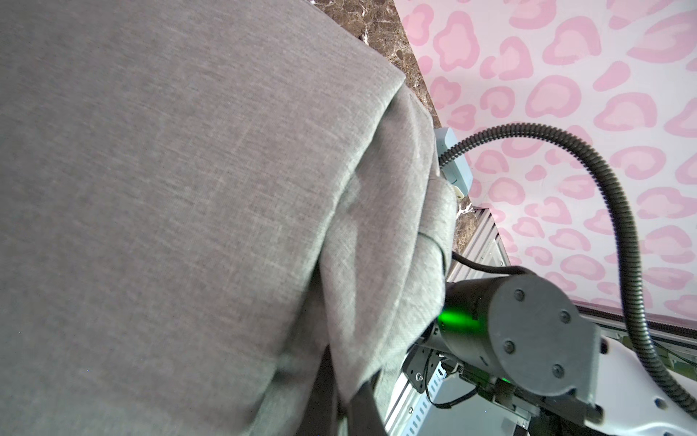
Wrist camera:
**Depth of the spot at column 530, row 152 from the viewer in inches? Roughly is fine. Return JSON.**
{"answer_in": 19}

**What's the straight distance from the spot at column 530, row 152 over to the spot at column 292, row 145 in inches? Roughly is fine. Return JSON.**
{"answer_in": 22}

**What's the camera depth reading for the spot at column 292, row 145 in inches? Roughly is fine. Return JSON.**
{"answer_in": 3}

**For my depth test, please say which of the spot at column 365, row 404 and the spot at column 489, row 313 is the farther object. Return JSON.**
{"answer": "spot at column 489, row 313"}

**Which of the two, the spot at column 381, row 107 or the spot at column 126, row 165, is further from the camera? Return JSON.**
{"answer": "spot at column 381, row 107"}

